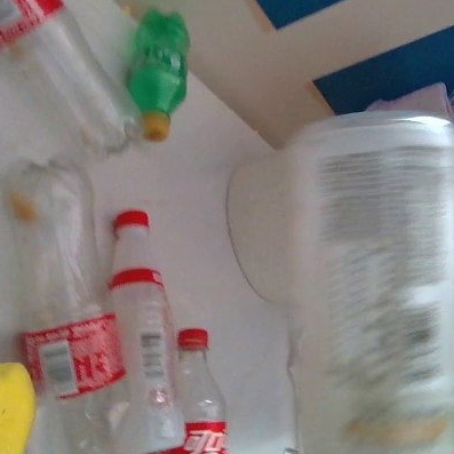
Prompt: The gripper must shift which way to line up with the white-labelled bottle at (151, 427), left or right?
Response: That's left.

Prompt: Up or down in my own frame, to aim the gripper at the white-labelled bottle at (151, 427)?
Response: The gripper should go down.

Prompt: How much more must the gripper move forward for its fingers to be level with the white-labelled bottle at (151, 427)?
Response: The white-labelled bottle at (151, 427) is 15.8 cm ahead.

